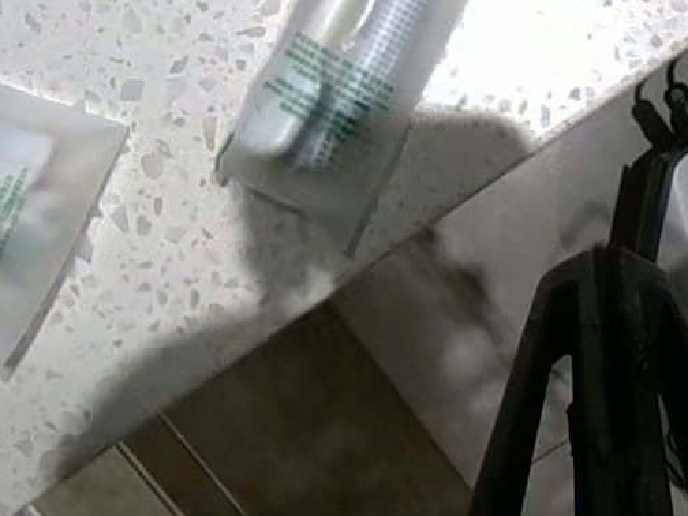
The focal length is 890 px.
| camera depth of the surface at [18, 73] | 23.0cm |
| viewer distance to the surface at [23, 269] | 22.6cm |
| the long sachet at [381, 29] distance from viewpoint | 20.4cm |
